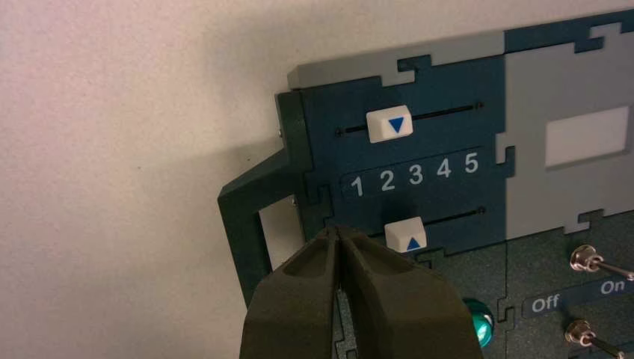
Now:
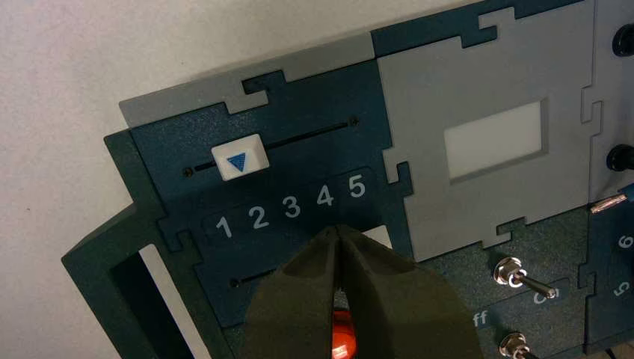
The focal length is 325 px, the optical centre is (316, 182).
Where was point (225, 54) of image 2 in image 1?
[334, 46]
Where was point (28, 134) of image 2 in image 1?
[153, 99]
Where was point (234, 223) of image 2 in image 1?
[366, 183]
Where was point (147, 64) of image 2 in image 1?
[267, 48]
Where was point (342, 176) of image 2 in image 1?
[461, 152]
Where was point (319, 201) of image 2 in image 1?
[439, 172]
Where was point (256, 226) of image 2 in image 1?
[383, 188]
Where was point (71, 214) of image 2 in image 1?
[174, 176]
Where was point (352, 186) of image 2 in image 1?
[467, 162]
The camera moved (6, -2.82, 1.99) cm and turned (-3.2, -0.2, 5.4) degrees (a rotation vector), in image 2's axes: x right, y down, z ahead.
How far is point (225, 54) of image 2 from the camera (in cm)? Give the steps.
In image 1: (334, 46)
Lens distortion: small
Without the rotation = (334, 46) rotated by (3.2, 0.2, -5.4) degrees = (322, 23)
Shift in x = 322 - 225 = 97 px
Pixels from centre = 322 - 316 = 6 px
Depth = (focal length * move right - pixels from centre * move ahead) / shift = (325 * 6 - 6 * 1.99) / 97 = (1950 - 11.94) / 97 = 1938.06 / 97 = 20.0 cm
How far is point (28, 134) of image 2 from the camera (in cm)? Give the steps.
In image 1: (153, 99)
Lens distortion: small
Without the rotation = (153, 99) rotated by (3.2, 0.2, -5.4) degrees = (144, 96)
Shift in x = 144 - 28 = 116 px
Pixels from centre = 144 - 316 = -172 px
Depth = (focal length * move right - pixels from centre * move ahead) / shift = (325 * 6 - (-172) * 1.99) / 116 = (1950 - (-342.28)) / 116 = 2292.28 / 116 = 19.8 cm
